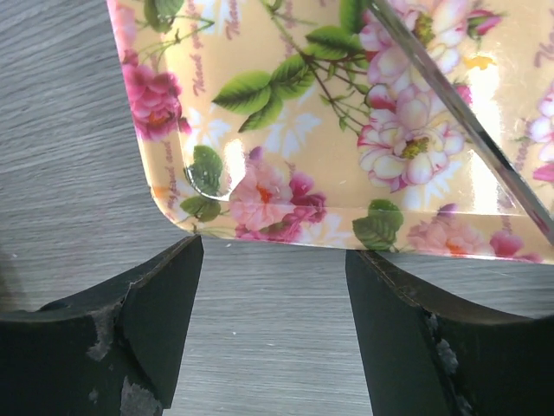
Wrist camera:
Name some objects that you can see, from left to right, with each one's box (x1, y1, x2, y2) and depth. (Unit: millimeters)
1. floral tray: [107, 0, 554, 263]; 130 mm
2. metal rod: [369, 0, 554, 245]; 118 mm

